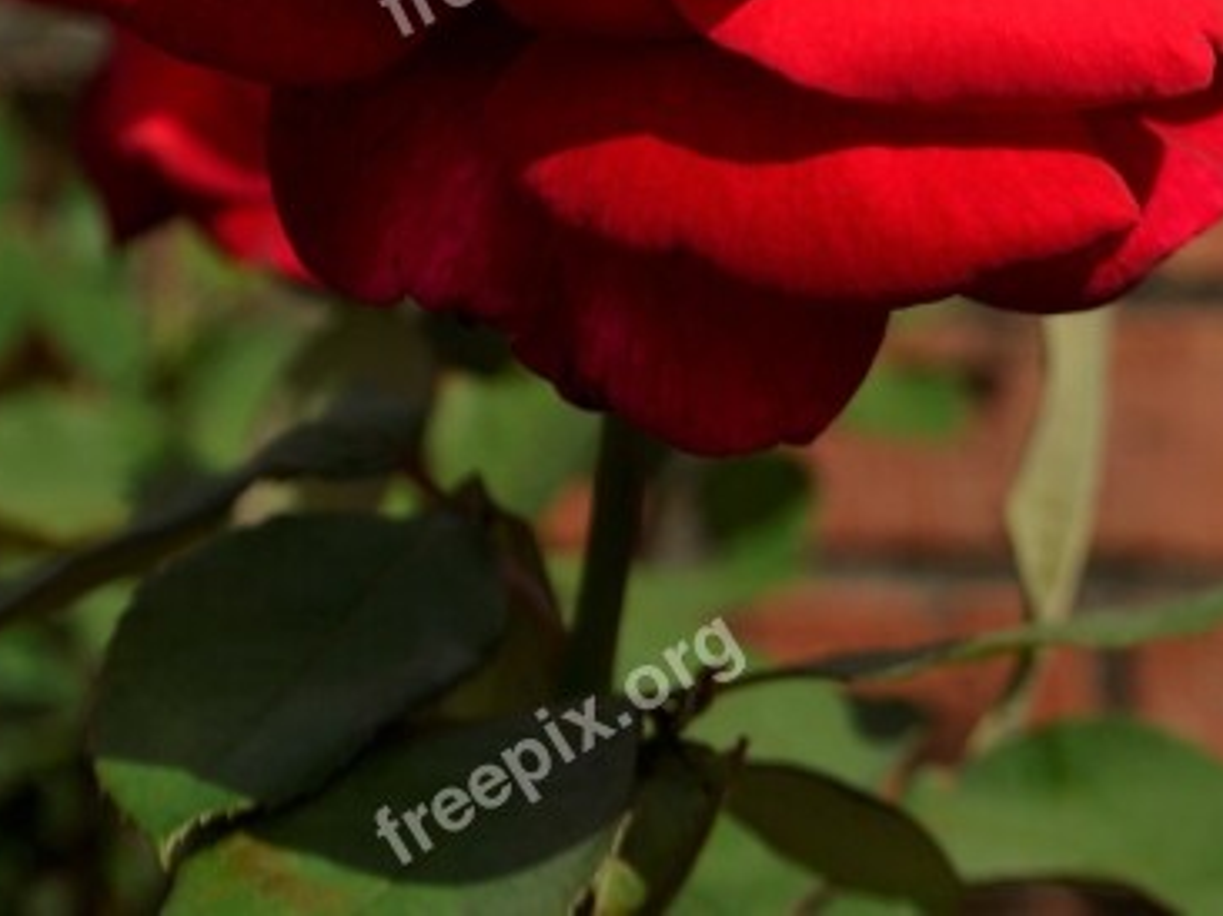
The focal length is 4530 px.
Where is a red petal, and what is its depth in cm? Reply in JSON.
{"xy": [997, 1], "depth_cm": 33.3}
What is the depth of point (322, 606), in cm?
37.6
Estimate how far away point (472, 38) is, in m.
0.355
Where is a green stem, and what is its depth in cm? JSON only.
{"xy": [609, 553], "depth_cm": 38.4}
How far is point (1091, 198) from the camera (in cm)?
33.3
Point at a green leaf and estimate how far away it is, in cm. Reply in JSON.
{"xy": [138, 546], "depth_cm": 39.0}
